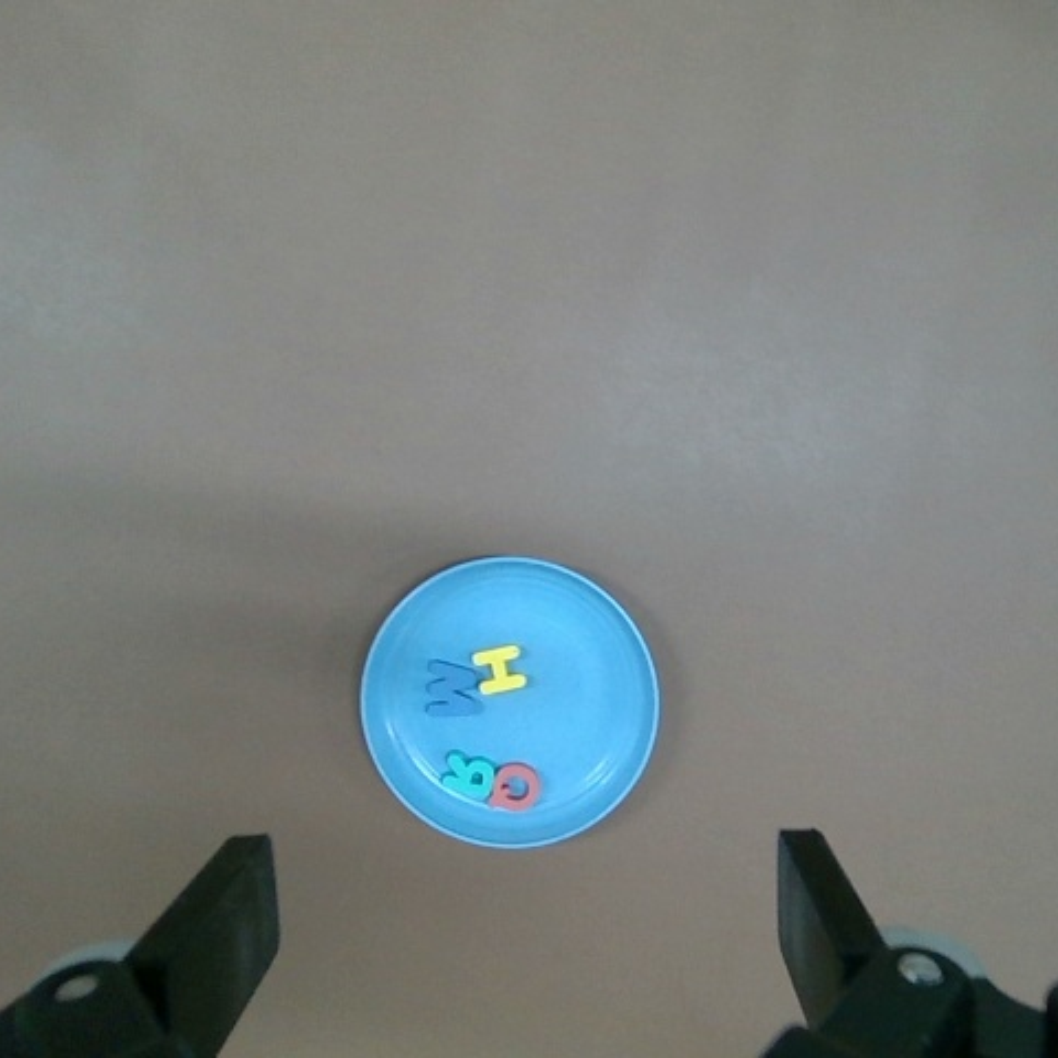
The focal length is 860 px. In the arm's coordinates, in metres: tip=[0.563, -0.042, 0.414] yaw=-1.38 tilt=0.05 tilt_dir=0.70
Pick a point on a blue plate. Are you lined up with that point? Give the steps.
Blue plate: pixel (508, 695)
Spot straight below the gripper: (576, 578)
Offset right in the image ≈ -0.048 m
Offset up in the image ≈ -0.082 m
Image right, in the arm's axes = (cos(yaw), sin(yaw)) = (cos(-1.38), sin(-1.38)) = (0.190, -0.982)
Image up, in the arm's axes = (-sin(yaw), cos(yaw)) = (0.982, 0.190)
Move = offset right × image right + offset up × image up = -0.048 × (0.190, -0.982) + (-0.082) × (0.982, 0.190) = (-0.090, 0.032) m
Goal = tip + move = (0.563, -0.042) + (-0.090, 0.032) = (0.473, -0.010) m
Distance to move = √((-0.090)² + 0.032²) = 0.096 m
Lined up (within 0.02 m)? 0.096 ≥ 0.02, so no
